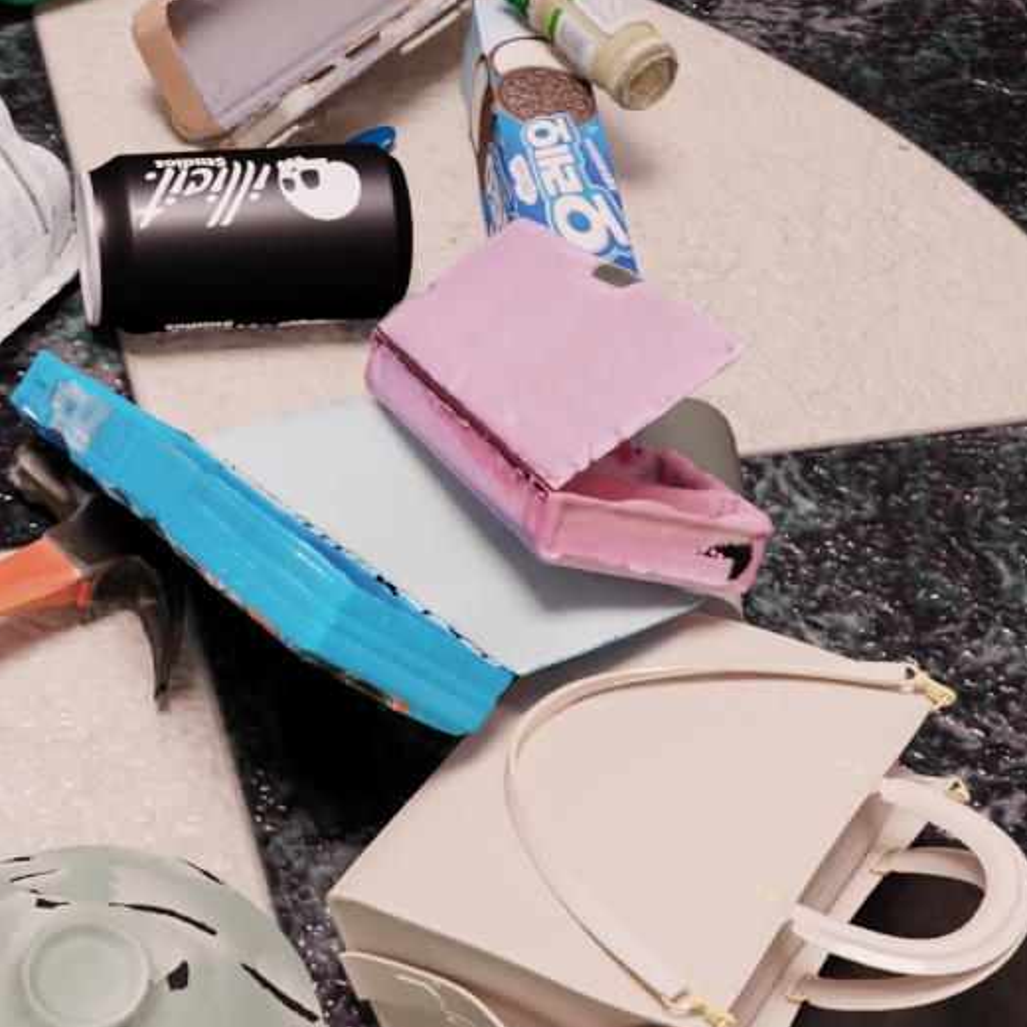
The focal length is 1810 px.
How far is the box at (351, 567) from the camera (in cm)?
69.7
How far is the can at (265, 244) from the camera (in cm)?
83.4
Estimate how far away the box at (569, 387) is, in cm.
70.8
